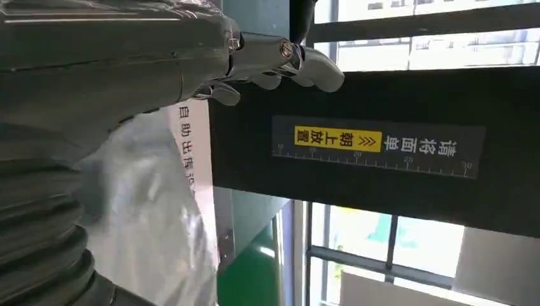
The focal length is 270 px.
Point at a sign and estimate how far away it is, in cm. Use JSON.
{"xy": [433, 149], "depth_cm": 24.3}
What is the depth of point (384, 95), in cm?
25.1
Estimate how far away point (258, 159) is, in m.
0.327
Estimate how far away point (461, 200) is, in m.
0.241
